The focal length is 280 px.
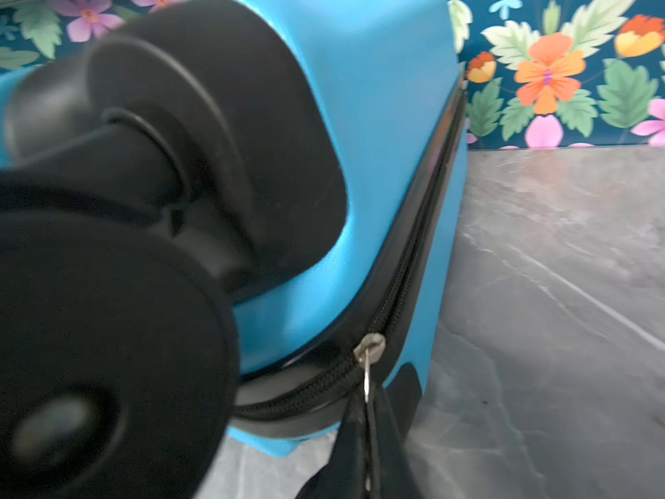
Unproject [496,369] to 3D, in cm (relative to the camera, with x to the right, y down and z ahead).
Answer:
(11.5, 7.9, 18.7)

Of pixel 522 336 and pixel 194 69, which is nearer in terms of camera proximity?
pixel 194 69

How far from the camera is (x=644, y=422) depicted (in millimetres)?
138

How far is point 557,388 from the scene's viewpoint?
0.17 m

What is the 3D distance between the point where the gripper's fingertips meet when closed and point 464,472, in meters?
0.12

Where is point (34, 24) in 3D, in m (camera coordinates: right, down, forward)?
(-0.460, -0.328, 0.483)

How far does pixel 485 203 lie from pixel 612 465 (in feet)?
0.77

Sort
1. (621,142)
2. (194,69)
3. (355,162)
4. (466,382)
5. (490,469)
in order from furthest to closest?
(621,142), (466,382), (490,469), (355,162), (194,69)

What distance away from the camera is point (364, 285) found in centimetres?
10.4

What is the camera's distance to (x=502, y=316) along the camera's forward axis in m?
0.21

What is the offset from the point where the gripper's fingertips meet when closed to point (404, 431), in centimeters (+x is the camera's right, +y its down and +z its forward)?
(2.6, 3.6, 4.2)

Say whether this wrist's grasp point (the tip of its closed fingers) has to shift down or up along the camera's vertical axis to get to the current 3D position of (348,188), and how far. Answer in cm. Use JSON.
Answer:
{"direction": "up", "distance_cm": 6.7}

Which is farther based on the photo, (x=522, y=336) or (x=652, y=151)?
(x=652, y=151)

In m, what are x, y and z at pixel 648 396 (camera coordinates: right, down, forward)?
(0.181, 0.080, 0.144)

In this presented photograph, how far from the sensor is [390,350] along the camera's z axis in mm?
112

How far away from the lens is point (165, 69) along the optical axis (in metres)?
0.07

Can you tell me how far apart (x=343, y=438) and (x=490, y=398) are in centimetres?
15.5

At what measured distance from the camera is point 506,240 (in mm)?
259

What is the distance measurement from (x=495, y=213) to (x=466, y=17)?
0.24m

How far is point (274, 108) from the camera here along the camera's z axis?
76 millimetres

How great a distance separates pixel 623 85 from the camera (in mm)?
272

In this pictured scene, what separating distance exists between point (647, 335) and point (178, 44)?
276 millimetres

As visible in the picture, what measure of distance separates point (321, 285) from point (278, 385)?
4.0 cm

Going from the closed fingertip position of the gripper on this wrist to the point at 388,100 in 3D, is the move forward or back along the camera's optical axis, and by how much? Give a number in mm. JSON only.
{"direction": "forward", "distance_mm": 25}

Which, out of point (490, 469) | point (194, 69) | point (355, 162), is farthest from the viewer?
point (490, 469)

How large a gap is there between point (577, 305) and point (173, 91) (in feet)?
0.87

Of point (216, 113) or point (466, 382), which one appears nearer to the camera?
point (216, 113)
